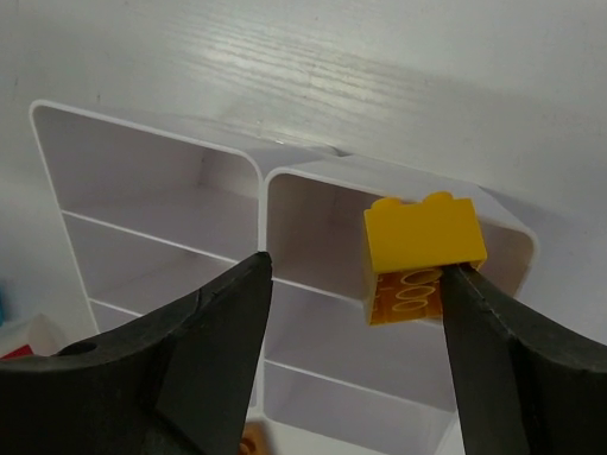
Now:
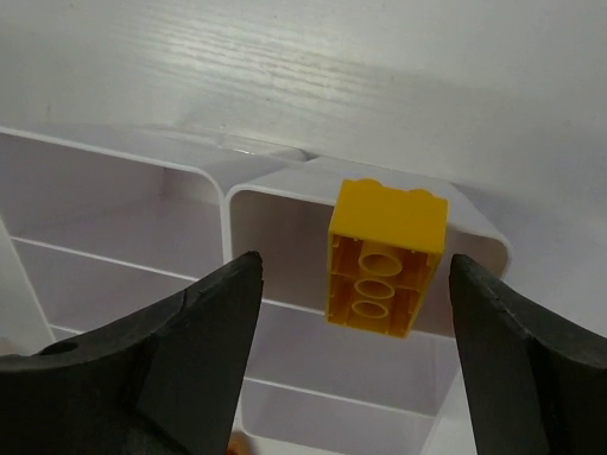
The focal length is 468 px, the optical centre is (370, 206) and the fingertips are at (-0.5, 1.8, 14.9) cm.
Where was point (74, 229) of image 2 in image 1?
[120, 207]
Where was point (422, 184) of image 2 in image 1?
[449, 186]
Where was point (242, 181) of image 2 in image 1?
[282, 165]
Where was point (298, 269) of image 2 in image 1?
[330, 256]
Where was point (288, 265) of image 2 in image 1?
[321, 251]
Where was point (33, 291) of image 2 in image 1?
[77, 265]
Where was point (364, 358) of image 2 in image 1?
[386, 350]
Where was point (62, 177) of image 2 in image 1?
[111, 157]
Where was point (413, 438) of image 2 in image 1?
[431, 434]
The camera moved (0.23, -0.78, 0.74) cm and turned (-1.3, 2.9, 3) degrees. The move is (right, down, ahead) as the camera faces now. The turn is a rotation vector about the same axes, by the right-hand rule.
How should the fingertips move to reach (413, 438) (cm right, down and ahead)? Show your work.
Match in image 1: (431, 434)
Lens distortion: small
With the camera's turn undone = (431, 434) rotated by (1.3, -2.9, -3) degrees = (418, 417)
Disparity in y = 417 - 438 = -21 px
Pixels from centre = 417 - 206 = 211 px
Depth = (focal length * move down - pixels from centre * move ahead) / disparity = (468 * (-0.78) - 211 * 0.74) / (-21) = (-365.04 - 156.14) / (-21) = -521.18 / (-21) = 24.8 cm
Right of the camera = (x - centre x) * depth / focal length = (413 - 370) * 24.8 / 468 = 2.3 cm
Down from the camera = (y - centre y) * depth / focal length = (438 - 206) * 24.8 / 468 = 12.3 cm
From the fingertips = (right, down, depth) - fingertips = (2.3, 12.3, 24.8) - (-0.5, 1.8, 14.9) = (2.8, 10.5, 9.9) cm
Between the fingers? no
